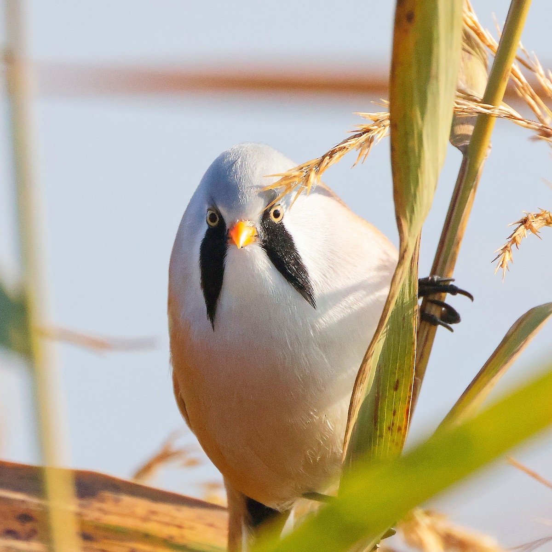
Which is nearer to the camera, would you say: the dry reed plume seen at 333,156 or the point at 251,176?
The dry reed plume seen at 333,156
What depth would a depth sensor at the camera report for the point at 439,105?
21.4 centimetres
Are the camera and the point at 254,399 separated by more than 80 centimetres?
No
In three-dimensional space, how far apart are the point at 257,416 and the dry reed plume seen at 333,156?
11.7 centimetres
What depth would a depth sensor at the camera report for the point at 257,416?
32.7 centimetres
Calculate the distance from the point at 254,399 to the point at 439,105.
14.0 centimetres
